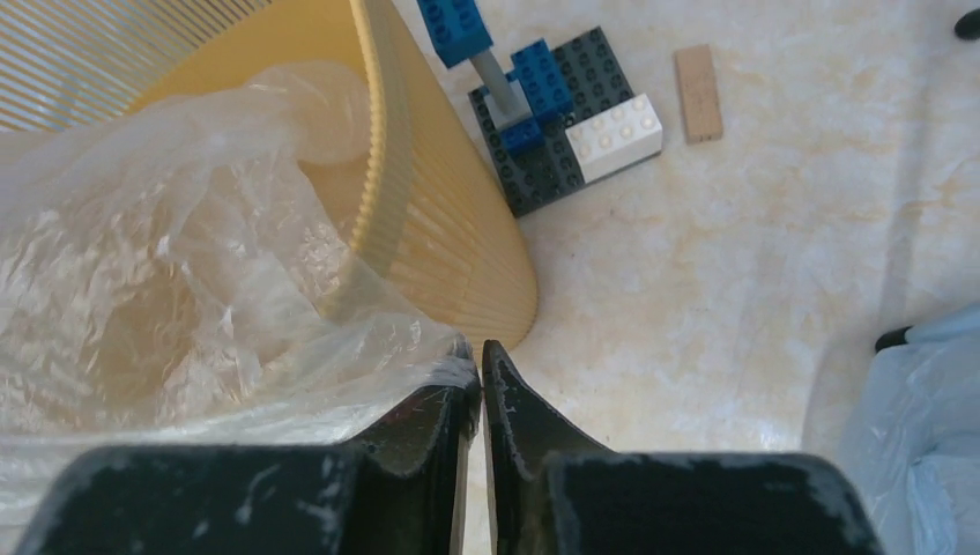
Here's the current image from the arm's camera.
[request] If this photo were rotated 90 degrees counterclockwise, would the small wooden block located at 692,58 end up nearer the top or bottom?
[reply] top
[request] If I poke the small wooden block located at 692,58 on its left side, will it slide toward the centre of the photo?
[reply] no
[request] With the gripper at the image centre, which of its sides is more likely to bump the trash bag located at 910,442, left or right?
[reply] right
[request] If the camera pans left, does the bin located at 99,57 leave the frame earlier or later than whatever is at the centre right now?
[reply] later
